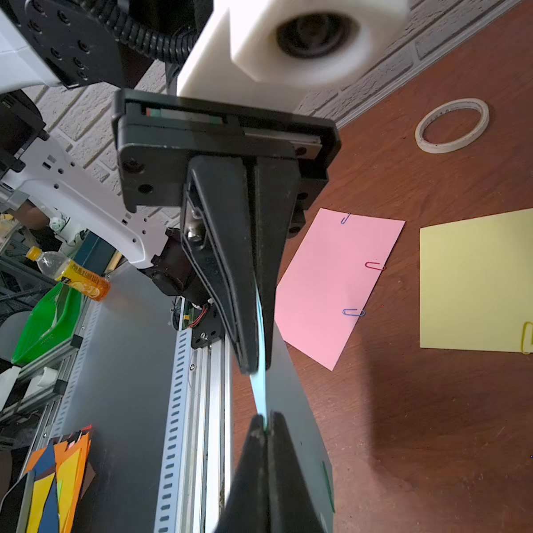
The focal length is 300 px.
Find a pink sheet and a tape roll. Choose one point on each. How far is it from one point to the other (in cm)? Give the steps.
Pink sheet: pixel (327, 284), depth ≈ 42.8 cm
Tape roll: pixel (475, 104), depth ≈ 42.5 cm
Difference in the image plane ≈ 31.8 cm
Depth difference = 42.8 - 42.5 = 0.3 cm
Distance = √(difference in the image plane² + depth difference²) = √(31.8² + 0.3²) = 31.8 cm
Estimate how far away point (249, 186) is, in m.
0.135
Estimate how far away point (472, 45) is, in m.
0.493
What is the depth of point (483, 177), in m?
0.371
